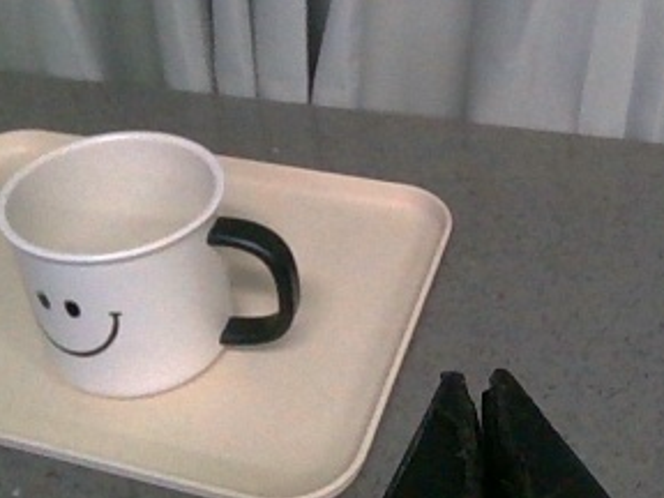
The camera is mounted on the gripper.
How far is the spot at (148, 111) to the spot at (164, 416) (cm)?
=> roughly 29.2 centimeters
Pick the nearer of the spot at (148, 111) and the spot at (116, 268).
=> the spot at (116, 268)
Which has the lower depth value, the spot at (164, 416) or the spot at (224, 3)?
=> the spot at (164, 416)
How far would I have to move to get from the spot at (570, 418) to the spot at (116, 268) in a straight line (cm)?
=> roughly 19.8 centimeters
